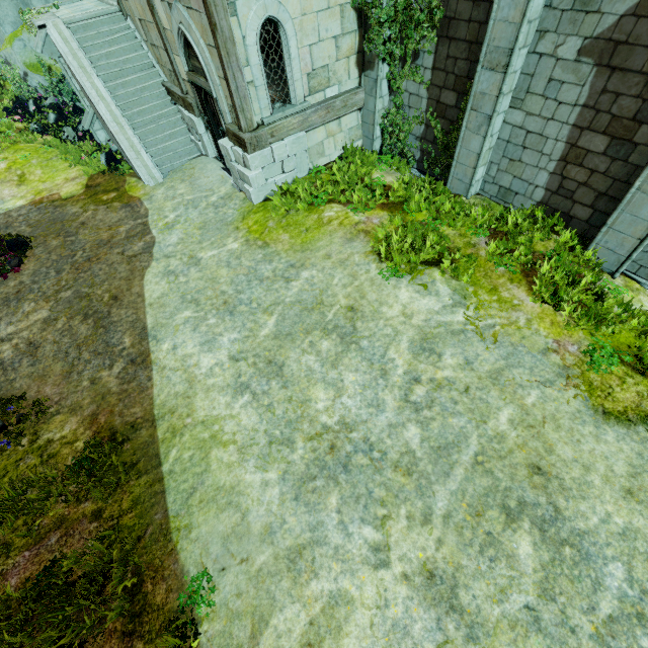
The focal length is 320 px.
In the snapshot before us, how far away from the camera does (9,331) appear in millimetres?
7863

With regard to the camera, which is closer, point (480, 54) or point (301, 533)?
point (301, 533)

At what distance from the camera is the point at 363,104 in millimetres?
9836

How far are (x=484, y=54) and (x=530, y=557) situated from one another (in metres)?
8.84

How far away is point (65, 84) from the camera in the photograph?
17062 mm

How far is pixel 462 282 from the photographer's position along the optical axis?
679 centimetres

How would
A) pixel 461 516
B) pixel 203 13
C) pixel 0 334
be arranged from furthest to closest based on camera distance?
pixel 0 334 → pixel 203 13 → pixel 461 516

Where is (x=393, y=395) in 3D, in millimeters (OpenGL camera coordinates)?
(1229, -1265, -5742)

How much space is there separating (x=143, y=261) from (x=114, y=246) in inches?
54.2

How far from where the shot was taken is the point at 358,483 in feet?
16.4

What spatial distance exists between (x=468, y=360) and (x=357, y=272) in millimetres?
3162

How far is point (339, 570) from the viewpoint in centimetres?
438

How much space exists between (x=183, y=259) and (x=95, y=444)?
4.91 m

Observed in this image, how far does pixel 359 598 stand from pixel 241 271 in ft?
22.4

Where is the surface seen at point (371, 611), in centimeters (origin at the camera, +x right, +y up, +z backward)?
(58, -355, -401)

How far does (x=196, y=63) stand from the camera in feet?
28.9

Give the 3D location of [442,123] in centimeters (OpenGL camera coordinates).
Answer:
(314, 531, -856)

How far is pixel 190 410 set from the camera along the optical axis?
611 cm

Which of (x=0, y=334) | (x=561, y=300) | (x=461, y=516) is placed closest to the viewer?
(x=461, y=516)

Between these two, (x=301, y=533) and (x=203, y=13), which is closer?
(x=301, y=533)

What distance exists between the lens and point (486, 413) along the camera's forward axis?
518 centimetres

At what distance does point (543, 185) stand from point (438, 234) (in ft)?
8.48
